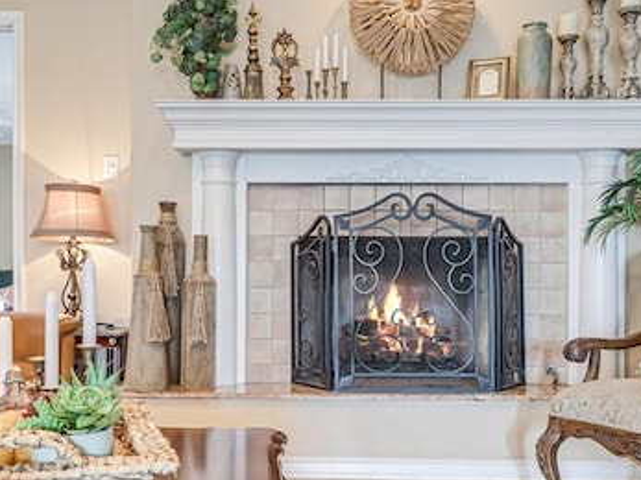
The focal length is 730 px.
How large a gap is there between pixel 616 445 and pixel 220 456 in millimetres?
1478

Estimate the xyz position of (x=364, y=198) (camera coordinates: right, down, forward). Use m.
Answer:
(0.20, -0.19, 3.38)

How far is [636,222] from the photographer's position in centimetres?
306

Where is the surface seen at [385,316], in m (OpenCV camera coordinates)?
(0.30, 0.35, 3.36)

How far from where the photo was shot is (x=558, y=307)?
333 cm

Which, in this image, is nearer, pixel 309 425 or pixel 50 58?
pixel 309 425

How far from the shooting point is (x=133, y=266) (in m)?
3.33

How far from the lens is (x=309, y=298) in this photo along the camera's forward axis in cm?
335

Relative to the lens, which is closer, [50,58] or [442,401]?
[442,401]

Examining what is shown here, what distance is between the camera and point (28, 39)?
12.1ft

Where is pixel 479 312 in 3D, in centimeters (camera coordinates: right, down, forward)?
(71, 33, 328)

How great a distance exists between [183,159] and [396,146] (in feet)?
3.16

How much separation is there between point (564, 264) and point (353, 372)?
1.08 metres

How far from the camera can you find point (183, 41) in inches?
125

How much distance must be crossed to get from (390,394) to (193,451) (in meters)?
1.67

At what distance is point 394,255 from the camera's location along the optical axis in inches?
133

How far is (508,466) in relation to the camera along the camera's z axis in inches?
120

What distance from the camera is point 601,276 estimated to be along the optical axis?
3.19 metres

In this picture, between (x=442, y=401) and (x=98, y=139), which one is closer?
(x=442, y=401)

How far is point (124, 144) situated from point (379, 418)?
6.07 ft

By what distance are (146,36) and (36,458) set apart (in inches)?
106
